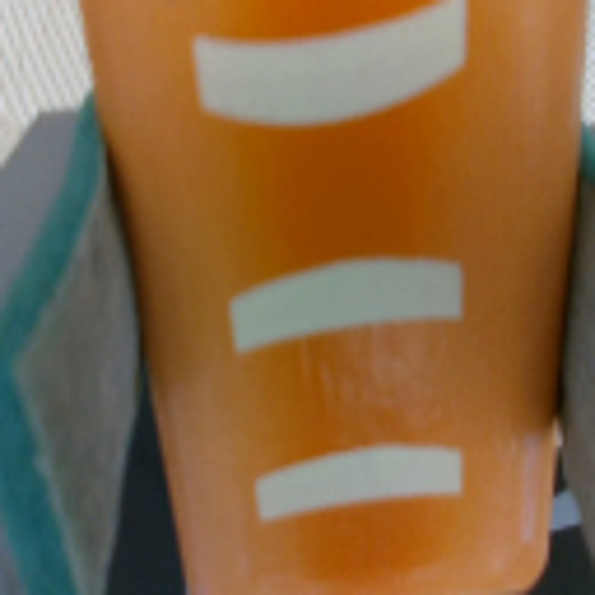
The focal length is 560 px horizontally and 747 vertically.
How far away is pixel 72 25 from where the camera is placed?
0.193 metres

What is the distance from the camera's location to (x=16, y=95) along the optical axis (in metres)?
0.203

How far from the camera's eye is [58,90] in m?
0.203

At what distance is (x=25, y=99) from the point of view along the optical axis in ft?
0.668
